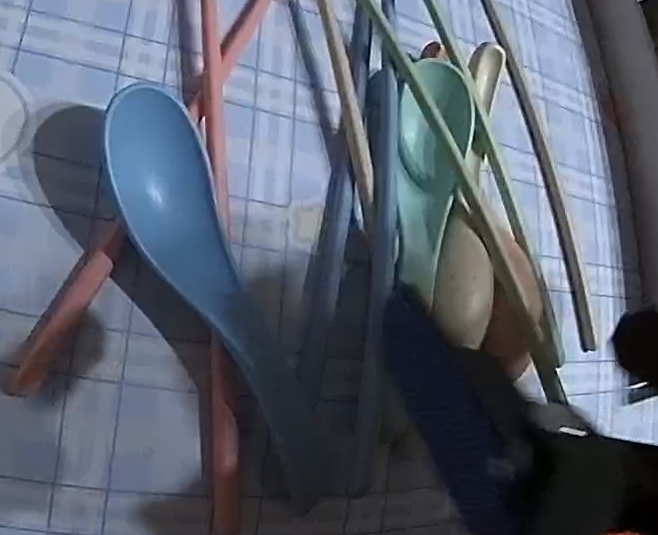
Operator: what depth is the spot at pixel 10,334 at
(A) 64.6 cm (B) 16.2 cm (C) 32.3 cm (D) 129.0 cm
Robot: (B) 16.2 cm
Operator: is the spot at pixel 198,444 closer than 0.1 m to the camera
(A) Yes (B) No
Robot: (B) No
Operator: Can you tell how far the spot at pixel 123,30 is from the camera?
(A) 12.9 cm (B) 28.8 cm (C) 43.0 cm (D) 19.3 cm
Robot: (D) 19.3 cm
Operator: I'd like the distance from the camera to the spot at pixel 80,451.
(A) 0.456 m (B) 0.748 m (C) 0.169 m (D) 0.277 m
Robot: (C) 0.169 m
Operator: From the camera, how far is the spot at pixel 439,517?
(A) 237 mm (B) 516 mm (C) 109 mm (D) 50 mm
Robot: (A) 237 mm
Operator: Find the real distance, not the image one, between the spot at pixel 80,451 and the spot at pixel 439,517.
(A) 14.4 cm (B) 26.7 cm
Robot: (A) 14.4 cm
